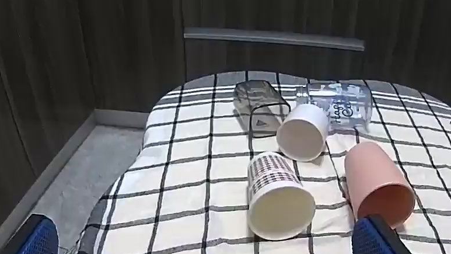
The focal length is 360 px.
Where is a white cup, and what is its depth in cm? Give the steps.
Location: (282, 208)
Endpoints: (248, 196), (312, 196)
Size in pixels = 312 - 248 = 64 px
Physical size ≈ 6.7 cm
Distance from the camera = focal length * physical size / size in pixels = 360 * 6.7 / 64 = 37.7 cm
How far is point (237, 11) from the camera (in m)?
1.093
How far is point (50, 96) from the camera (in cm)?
109.4
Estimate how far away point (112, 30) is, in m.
1.213
